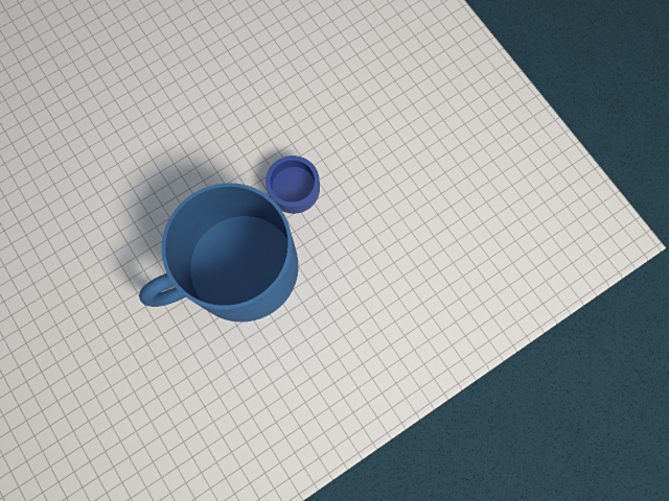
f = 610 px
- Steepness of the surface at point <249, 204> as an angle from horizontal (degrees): 90
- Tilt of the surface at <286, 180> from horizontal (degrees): 0
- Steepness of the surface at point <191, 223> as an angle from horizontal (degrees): 90
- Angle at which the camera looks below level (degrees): 77
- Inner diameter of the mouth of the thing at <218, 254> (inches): 3
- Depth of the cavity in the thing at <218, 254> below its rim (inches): 3
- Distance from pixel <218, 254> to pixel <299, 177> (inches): 3
